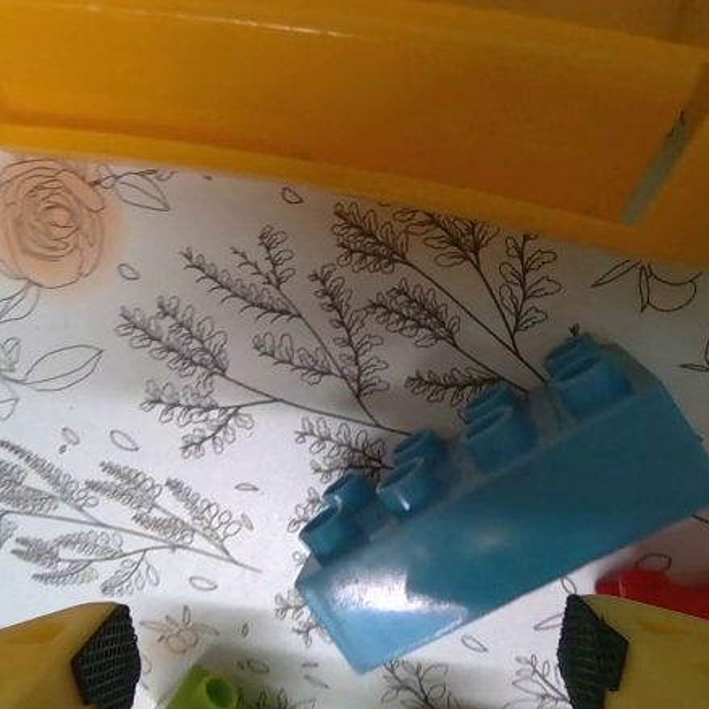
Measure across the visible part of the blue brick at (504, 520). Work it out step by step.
Physical size ≈ 2.8 cm
Edges: (462, 431), (537, 588)
Apparent size = √((537 − 462)² + (588 − 431)²) = 174 px
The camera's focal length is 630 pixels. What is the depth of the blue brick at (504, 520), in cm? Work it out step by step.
Distance from the camera = focal length × physical size ÷ apparent size = 630 × 2.8 ÷ 174 = 10.1 cm
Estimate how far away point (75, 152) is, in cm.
9.2
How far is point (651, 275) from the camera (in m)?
0.108
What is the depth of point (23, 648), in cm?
7.3
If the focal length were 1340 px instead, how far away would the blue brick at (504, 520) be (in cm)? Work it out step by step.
Distance from the camera = focal length × physical size ÷ apparent size = 1340 × 2.8 ÷ 174 = 21.6 cm
